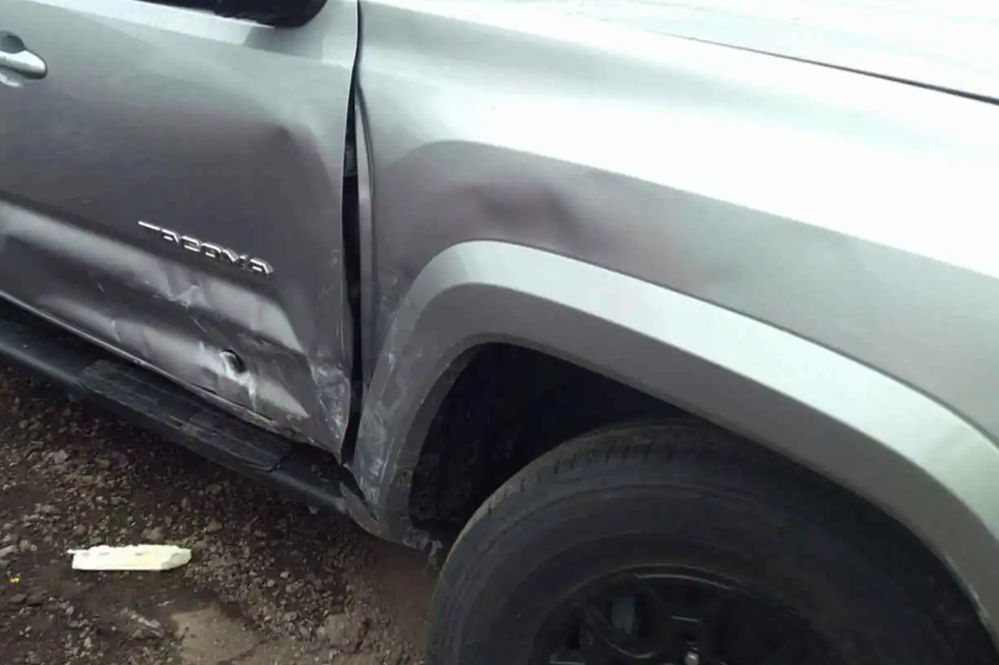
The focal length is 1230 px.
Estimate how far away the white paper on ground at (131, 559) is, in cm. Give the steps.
Edges: (71, 558), (191, 558)
Real size ≈ 29.2 cm
Apparent size = 191 - 71 = 120 px
Distance = focal length × real size / apparent size = 1230 × 29.2 / 120 = 299.3 cm
